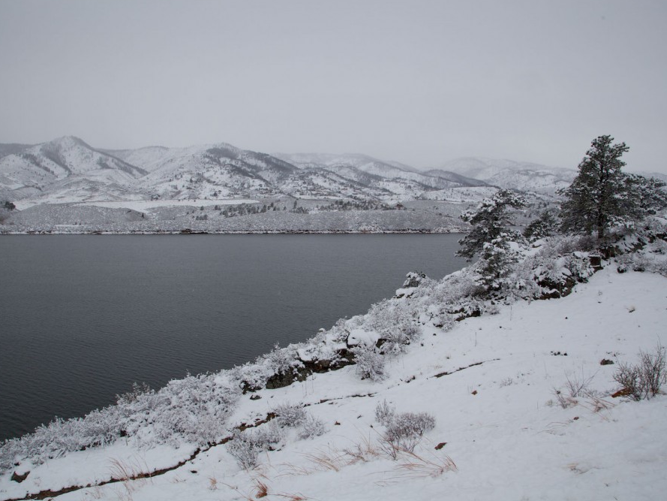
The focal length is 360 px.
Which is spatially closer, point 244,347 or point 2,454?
point 2,454

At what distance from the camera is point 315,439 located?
8.24m

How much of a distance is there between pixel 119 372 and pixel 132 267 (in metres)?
34.7

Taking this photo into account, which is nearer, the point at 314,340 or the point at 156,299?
the point at 314,340

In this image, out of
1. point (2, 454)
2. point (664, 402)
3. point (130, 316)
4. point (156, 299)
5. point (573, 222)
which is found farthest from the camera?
point (156, 299)

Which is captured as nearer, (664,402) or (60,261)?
(664,402)

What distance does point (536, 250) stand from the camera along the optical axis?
858 inches

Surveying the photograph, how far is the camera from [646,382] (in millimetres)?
6463

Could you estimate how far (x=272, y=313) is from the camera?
1044 inches

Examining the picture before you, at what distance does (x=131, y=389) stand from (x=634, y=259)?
23.2 m

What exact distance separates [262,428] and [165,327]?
16.9 metres

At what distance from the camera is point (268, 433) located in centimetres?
869

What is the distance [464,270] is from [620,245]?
840 cm

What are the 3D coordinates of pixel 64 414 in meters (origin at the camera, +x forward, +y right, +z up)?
(13.60, -10.81, -6.59)

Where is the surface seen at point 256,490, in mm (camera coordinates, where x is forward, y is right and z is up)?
(6367, -1408, -4360)

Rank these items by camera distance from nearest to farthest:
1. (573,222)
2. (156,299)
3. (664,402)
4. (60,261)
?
(664,402) < (573,222) < (156,299) < (60,261)

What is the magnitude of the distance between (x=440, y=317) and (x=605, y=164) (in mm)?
11806

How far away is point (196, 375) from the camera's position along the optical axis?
16.5m

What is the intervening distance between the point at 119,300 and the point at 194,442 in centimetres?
2556

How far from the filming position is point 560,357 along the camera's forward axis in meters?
9.92

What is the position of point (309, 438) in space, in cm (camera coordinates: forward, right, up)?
(838, -59, -446)

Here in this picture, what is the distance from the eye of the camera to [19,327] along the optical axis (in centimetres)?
2300

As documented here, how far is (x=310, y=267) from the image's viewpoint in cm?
4753
